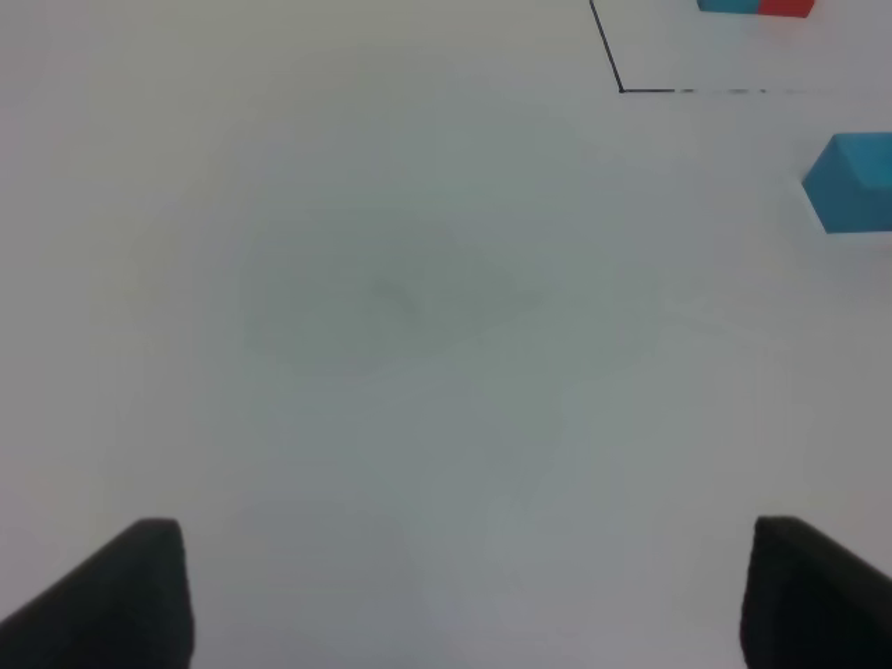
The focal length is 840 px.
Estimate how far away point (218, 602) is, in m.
0.099
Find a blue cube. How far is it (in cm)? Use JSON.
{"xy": [850, 181], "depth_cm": 44.7}
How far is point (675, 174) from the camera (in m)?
0.490
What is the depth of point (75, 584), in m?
0.096
